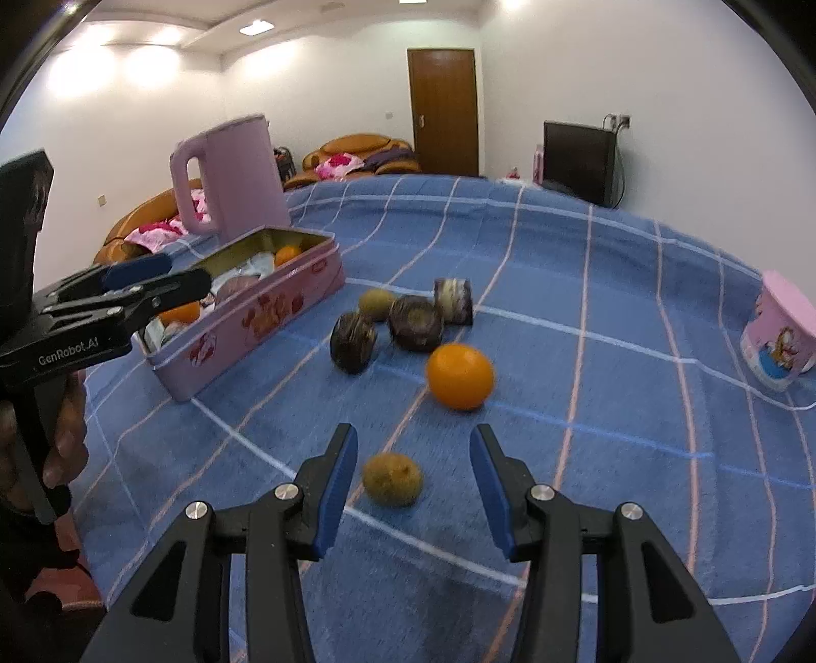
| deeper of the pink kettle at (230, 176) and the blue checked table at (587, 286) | the pink kettle |
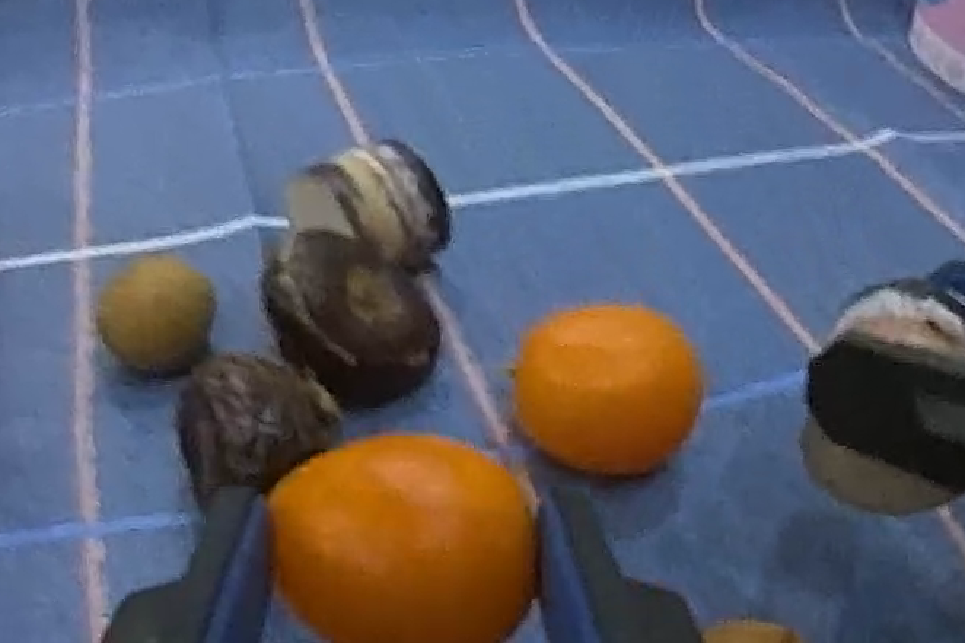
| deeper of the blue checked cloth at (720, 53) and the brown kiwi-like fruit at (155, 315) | the blue checked cloth |
